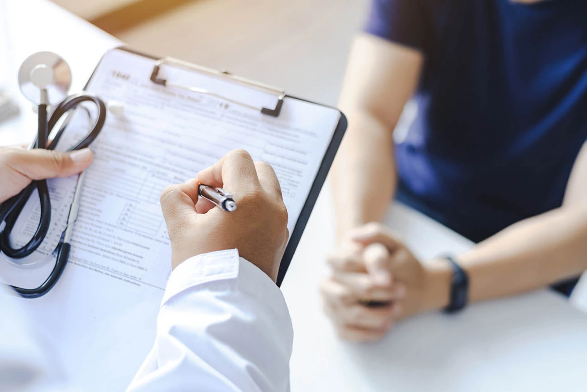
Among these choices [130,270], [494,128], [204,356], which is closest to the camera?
[204,356]

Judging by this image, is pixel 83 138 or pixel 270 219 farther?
pixel 83 138

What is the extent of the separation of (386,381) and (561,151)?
0.49m

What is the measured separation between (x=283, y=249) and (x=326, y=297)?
6.9 inches

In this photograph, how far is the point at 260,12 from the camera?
1798 mm

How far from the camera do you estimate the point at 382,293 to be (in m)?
0.63

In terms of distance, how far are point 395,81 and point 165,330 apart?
58 cm

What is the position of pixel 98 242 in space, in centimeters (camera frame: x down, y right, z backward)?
(5, -20, -48)

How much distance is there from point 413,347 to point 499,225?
1.27ft

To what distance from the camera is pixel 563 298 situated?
583mm

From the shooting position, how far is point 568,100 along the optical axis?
0.70 m

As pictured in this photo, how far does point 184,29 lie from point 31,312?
4.75 feet

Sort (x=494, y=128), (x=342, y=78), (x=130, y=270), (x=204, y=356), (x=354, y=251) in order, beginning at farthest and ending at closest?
(x=342, y=78), (x=494, y=128), (x=354, y=251), (x=130, y=270), (x=204, y=356)

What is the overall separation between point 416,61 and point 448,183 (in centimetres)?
23

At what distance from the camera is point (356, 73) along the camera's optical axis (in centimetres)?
80

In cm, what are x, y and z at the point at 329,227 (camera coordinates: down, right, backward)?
(5, 5, -67)

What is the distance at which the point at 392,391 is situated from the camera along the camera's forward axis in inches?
20.6

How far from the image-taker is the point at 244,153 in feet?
1.47

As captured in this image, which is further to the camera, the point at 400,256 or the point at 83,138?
the point at 400,256

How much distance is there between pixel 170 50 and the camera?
1618 mm

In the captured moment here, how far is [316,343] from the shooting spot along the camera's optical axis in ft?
1.84

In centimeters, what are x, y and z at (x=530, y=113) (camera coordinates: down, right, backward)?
(-13, 38, -74)

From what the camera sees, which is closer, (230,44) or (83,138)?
(83,138)
